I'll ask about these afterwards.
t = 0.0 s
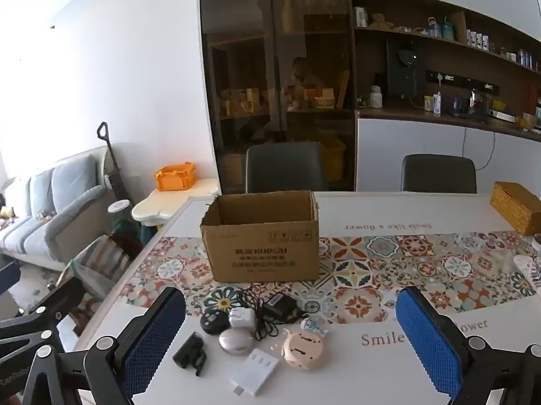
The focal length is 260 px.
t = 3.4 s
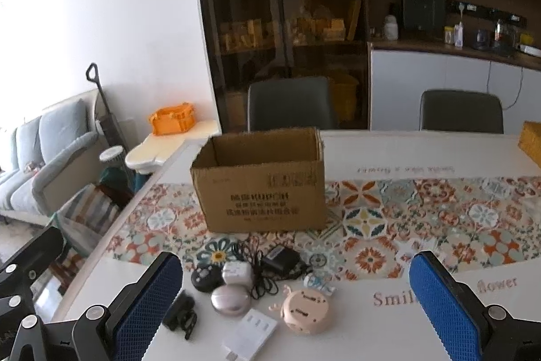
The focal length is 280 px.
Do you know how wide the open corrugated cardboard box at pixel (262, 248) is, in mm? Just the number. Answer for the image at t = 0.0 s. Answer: 233
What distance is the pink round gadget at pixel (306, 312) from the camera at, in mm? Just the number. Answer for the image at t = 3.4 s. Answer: 339
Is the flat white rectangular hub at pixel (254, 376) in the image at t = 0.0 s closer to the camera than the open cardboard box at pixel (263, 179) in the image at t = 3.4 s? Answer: Yes
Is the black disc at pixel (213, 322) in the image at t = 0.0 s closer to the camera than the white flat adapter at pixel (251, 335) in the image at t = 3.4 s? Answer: No
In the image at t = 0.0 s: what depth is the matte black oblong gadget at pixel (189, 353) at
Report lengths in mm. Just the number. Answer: 364
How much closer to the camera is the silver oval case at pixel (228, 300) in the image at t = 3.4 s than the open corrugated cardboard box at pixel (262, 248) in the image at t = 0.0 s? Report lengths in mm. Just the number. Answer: 123
